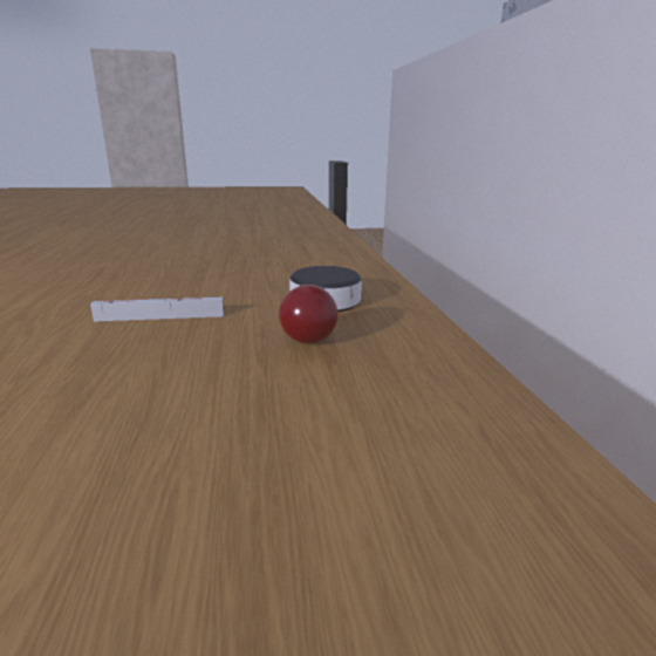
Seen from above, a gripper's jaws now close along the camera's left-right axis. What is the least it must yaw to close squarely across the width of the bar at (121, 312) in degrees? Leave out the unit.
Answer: 82
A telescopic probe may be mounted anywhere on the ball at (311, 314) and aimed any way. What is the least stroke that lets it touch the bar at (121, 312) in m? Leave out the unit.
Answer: 0.089
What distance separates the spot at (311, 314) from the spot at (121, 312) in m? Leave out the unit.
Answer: 0.222
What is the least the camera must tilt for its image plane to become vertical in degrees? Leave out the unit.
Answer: 22
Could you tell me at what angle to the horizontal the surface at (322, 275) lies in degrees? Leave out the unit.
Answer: 0
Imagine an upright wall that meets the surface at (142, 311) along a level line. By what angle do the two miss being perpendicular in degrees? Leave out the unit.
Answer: 90
